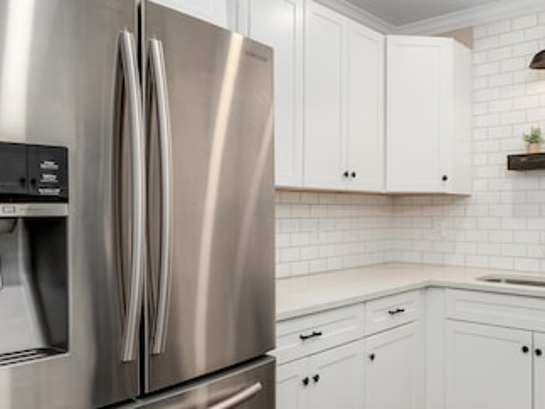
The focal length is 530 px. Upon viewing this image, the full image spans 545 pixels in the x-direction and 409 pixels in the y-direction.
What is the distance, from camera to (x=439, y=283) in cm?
282

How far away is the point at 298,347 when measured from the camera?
211cm

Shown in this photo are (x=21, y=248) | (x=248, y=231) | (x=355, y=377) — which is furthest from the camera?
(x=355, y=377)

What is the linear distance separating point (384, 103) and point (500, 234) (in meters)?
1.12

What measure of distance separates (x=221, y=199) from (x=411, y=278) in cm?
175

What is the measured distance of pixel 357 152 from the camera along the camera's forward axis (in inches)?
117

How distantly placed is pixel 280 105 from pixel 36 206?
5.03 ft

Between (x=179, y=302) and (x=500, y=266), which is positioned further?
(x=500, y=266)

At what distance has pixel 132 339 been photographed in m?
1.25

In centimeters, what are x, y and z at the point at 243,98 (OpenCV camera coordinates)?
(-8, -31, 156)

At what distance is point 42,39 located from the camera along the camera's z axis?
1156 millimetres

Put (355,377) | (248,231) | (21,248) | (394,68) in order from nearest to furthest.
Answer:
(21,248)
(248,231)
(355,377)
(394,68)

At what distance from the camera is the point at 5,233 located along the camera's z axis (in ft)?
3.97

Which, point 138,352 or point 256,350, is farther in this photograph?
point 256,350

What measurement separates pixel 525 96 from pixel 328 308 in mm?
1955

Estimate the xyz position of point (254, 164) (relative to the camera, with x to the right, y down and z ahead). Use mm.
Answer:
(-47, -119, 1586)

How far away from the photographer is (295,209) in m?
3.08

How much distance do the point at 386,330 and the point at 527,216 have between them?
1.27 metres

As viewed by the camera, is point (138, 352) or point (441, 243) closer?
point (138, 352)

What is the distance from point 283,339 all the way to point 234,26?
132cm

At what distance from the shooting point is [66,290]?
1.18 meters

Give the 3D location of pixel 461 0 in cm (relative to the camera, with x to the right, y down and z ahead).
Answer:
(121, -129, 326)

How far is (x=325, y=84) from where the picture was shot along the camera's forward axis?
2.77 meters
